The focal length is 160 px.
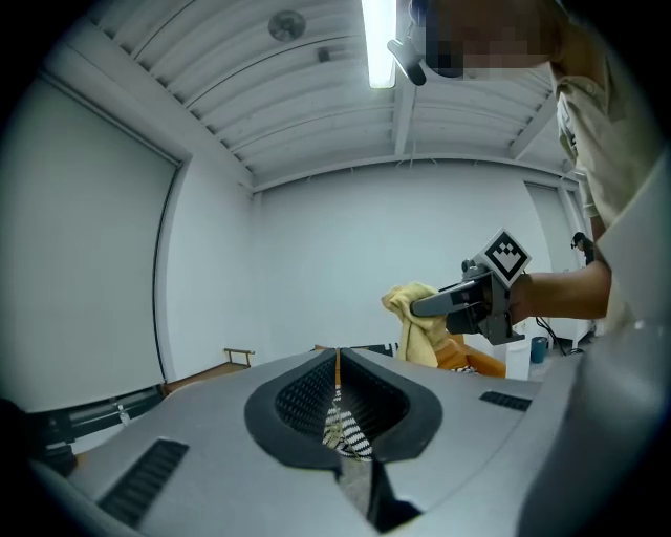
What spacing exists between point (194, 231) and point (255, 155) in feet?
4.19

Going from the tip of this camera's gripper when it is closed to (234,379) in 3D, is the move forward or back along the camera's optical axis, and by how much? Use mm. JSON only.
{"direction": "back", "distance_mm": 50}

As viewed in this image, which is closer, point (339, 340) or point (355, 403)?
point (355, 403)

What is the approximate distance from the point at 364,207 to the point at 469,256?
4.637ft

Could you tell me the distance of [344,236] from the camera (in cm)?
184.9

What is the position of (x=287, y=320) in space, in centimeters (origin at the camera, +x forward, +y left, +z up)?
(181.6, 58.1, -63.9)

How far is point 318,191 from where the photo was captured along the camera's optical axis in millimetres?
2000

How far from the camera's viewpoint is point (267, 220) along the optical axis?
207.7cm

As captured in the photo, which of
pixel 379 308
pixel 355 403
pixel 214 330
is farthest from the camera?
pixel 379 308

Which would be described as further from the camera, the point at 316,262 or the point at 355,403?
the point at 316,262

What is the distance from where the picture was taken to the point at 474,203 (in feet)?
5.26

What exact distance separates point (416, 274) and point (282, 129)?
223.3cm

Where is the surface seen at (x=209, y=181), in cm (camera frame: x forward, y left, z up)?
(133.5, 139.5, 94.9)

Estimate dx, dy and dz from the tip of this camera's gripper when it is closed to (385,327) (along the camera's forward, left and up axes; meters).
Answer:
(1.509, -0.532, -0.602)

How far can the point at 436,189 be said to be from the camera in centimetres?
172.3

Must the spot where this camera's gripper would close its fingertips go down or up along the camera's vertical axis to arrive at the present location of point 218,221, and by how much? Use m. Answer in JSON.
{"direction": "up", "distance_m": 0.564}

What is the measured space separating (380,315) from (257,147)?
2492 mm

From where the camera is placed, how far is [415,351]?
210 millimetres

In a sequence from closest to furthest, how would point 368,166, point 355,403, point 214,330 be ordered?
point 355,403, point 214,330, point 368,166

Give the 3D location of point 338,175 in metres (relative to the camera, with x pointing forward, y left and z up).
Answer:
(1.984, -0.032, 1.268)

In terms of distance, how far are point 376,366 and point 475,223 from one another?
93.75 inches

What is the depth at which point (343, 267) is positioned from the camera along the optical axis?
1797 mm

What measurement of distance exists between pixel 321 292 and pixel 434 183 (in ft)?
6.67

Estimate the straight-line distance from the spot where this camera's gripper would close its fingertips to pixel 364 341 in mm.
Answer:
1732

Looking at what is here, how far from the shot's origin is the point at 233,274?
5.315 feet

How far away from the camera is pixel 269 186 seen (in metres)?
2.04

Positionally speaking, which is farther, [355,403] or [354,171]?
[354,171]
